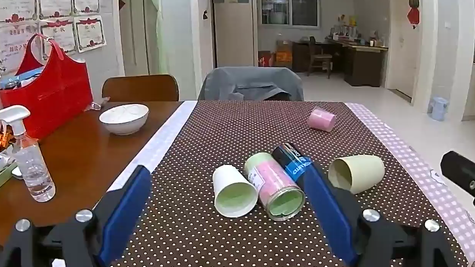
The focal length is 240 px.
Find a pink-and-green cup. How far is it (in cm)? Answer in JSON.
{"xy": [275, 186], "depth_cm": 35.4}
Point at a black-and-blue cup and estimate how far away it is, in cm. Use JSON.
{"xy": [293, 158], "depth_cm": 43.0}
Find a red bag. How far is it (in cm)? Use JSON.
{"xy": [50, 88], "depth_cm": 69.2}
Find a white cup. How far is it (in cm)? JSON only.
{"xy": [233, 190], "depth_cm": 37.6}
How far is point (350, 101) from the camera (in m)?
2.975
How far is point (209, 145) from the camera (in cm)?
62.0
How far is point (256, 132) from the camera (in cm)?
67.8
